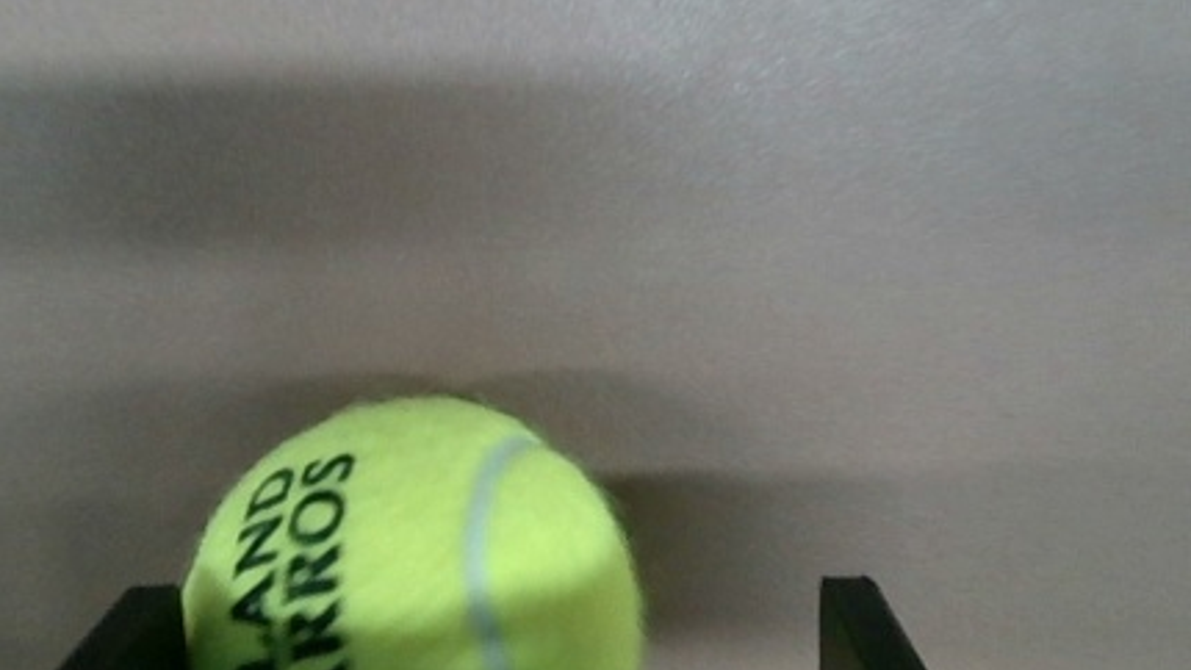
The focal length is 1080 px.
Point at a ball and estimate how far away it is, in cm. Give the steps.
Location: (414, 610)
Edge pixels: (189, 652), (640, 626)
Size in pixels = sqrt((640 - 189)**2 + (652 - 626)**2) = 452 px
Actual size ~ 6.1 cm
Depth = focal length * actual size / size in pixels = 1080 * 6.1 / 452 = 14.6 cm
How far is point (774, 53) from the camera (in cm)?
18.3
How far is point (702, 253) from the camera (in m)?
0.19
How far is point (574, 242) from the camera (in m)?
0.18
